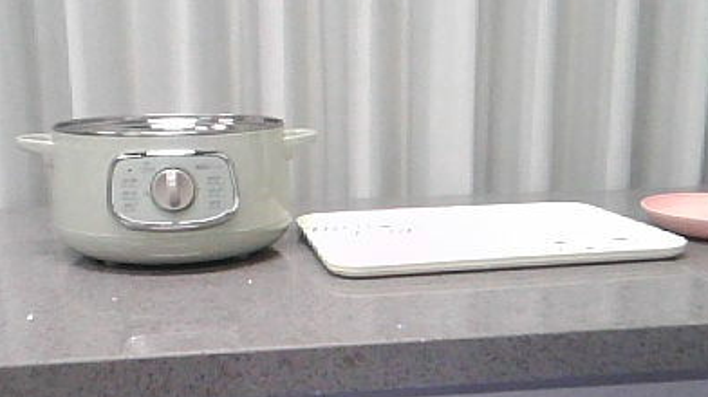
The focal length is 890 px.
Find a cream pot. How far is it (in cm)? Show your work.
Location: (149, 190)
Endpoints: (50, 192), (289, 186)
Size in the image = sqrt((289 - 50)^2 + (192 - 186)^2) = 239 px
True size: about 23.5 cm
Depth = focal length * true size / size in the image = 890 * 23.5 / 239 = 87.5 cm
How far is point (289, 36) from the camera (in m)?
1.22
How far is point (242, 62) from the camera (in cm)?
124.6
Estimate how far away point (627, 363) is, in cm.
69.5
